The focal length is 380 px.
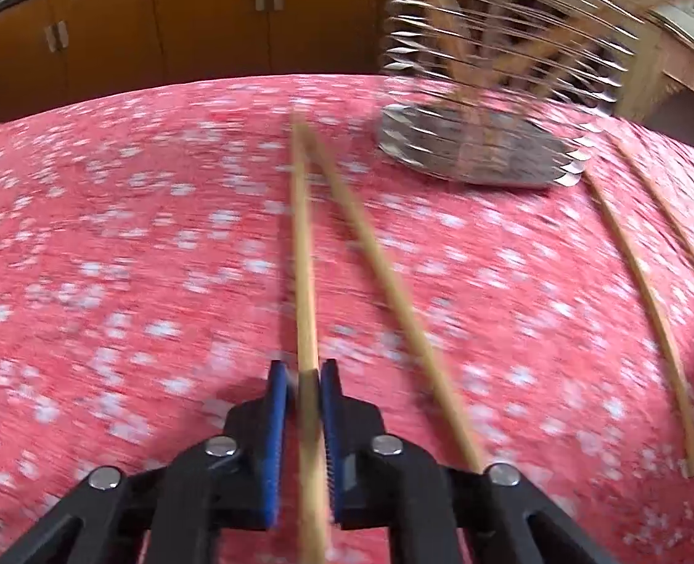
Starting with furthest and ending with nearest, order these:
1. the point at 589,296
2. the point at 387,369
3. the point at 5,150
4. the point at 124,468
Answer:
the point at 5,150, the point at 589,296, the point at 387,369, the point at 124,468

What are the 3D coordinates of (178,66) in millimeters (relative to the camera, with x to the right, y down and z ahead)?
(-558, -743, 1060)

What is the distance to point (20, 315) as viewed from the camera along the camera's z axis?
0.407 feet

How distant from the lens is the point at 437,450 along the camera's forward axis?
4.58 inches

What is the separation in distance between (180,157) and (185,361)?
13.3cm

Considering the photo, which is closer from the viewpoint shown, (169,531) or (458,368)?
(169,531)

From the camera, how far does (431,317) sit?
0.490 feet

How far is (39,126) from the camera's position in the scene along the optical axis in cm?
22.3

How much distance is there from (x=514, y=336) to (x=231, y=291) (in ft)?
0.386

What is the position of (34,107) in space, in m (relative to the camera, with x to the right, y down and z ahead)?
(-1.166, -0.675, 0.966)

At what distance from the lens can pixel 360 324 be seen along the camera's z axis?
0.472 ft

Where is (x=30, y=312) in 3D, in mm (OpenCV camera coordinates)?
(-140, 14, 126)

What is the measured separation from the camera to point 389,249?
0.170 metres

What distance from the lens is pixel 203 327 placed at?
136mm

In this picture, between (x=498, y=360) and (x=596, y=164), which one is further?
(x=596, y=164)

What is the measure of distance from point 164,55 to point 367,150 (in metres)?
1.217

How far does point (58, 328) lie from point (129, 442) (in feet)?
0.204

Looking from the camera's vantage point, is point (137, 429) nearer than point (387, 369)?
Yes

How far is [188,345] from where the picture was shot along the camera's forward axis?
0.130 metres

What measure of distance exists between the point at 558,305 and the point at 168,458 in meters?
0.173

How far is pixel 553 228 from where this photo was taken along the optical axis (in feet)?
0.638

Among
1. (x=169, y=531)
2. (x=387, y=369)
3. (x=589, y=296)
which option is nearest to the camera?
(x=169, y=531)

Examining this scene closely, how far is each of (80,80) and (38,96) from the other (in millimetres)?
203
